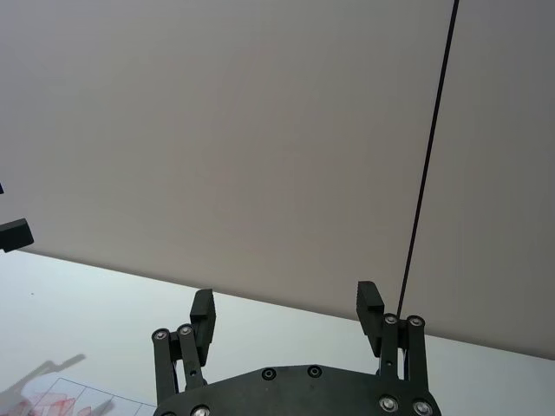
<question>Measured from the camera, is pixel (x=109, y=296) farther than pixel (x=271, y=65)? Return a boolean.</question>
<answer>True</answer>
<question>Depth ordering question: pixel (x=323, y=123) in front of pixel (x=255, y=321) relative to the camera? Return a boolean.</question>
<answer>True</answer>
<question>Of pixel (x=440, y=269) and pixel (x=405, y=62), which one is farther from the camera?</question>
<answer>Pixel (x=440, y=269).</answer>
<question>Estimate depth: pixel (x=48, y=393). Round it.</question>
<answer>~33 centimetres.</answer>
<question>Find the real distance, not the image one, between pixel (x=440, y=269) and pixel (x=48, y=393). Round it.</question>
<answer>~45 centimetres.</answer>
